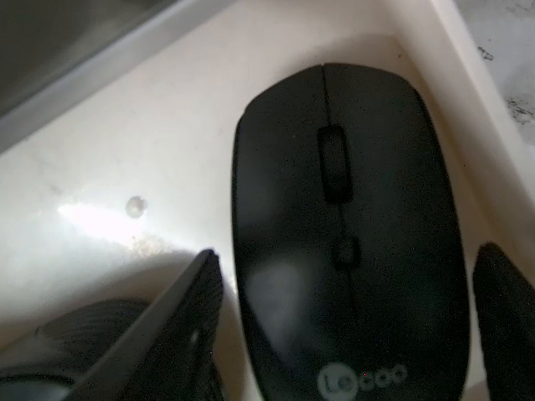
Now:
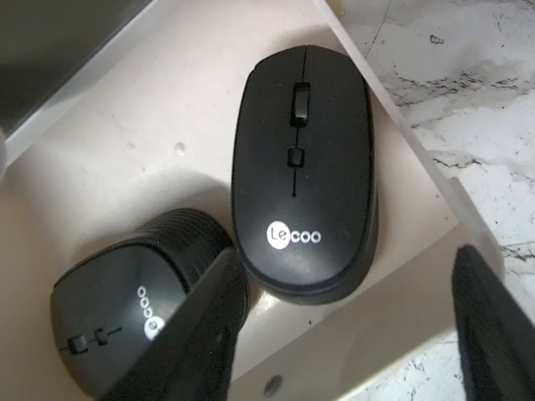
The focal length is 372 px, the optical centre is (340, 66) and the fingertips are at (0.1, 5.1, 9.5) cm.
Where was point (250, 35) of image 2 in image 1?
[267, 46]
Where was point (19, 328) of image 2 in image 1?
out of view
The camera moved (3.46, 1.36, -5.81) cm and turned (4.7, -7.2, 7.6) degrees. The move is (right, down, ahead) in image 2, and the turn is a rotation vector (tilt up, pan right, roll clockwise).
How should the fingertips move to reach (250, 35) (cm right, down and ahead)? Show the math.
Same point in image 1: (267, 46)
Lens distortion: small
Corrected for the turn = (267, 46) rotated by (-4.7, 7.2, -7.6) degrees = (315, 83)
Shift in x = 315 − 250 = 65 px
Pixels from centre = 315 − 340 = -25 px
Depth = (focal length × move right − pixels from centre × move ahead) / shift = (372 × 3.46 − (-25) × (-5.81)) / 65 = (1287.12 − 145.25) / 65 = 1141.87 / 65 = 17.6 cm
Right of the camera = (x − centre x) × depth / focal length = (250 − 340) × 17.6 / 372 = -4.3 cm
Down from the camera = (y − centre y) × depth / focal length = (35 − 66) × 17.6 / 372 = -1.5 cm
Offset = (right, down, depth) − fingertips = (-4.3, -1.5, 17.6) − (0.1, 5.1, 9.5) = (-4.4, -6.6, 8.1) cm
If I closed now, would that point be between the fingertips? no
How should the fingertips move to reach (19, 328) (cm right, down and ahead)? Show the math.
Same point in image 1: out of view, so can't triangulate
Depth ≈ 15.7 cm
Right of the camera ≈ -13.6 cm
Down from the camera ≈ 10.4 cm
Offset = (right, down, depth) − fingertips = (-13.6, 10.4, 15.7) − (0.1, 5.1, 9.5) = (-13.7, 5.3, 6.2) cm
If I closed now, would that point be between the fingertips? no
